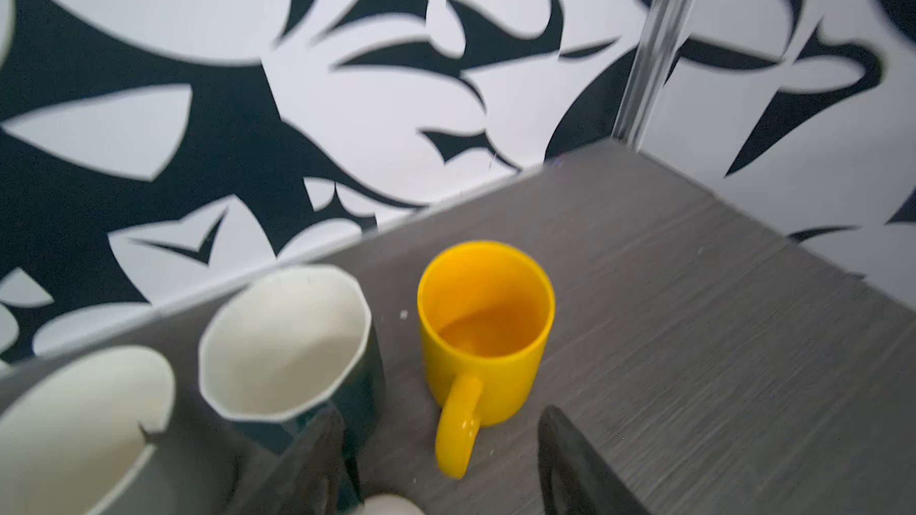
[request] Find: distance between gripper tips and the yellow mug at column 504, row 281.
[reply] About 15.0 cm.
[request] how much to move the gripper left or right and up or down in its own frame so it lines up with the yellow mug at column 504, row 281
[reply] Right: 4.9 cm, down: 4.5 cm.
